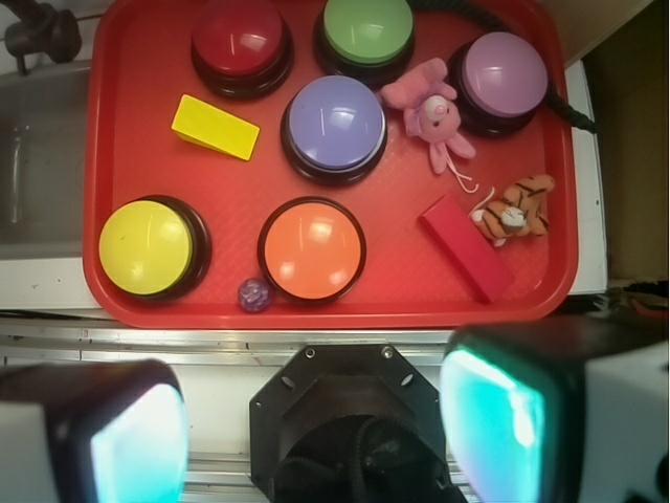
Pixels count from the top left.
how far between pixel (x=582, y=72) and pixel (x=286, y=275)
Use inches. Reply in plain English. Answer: The 3D distance between pixel (x=582, y=72) and pixel (x=286, y=275) comes to 13.6 inches.
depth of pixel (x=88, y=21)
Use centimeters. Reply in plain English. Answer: The camera is separated from pixel (x=88, y=21) by 30.2 centimeters.
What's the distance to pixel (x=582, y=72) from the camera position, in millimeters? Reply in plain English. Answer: From where the picture was taken, pixel (x=582, y=72) is about 309 millimeters away.
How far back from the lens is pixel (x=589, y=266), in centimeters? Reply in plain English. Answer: The camera is separated from pixel (x=589, y=266) by 30.6 centimeters.
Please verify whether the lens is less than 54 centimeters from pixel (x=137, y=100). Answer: yes
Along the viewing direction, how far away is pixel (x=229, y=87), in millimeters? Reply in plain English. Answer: Pixel (x=229, y=87) appears at a camera distance of 288 millimeters.
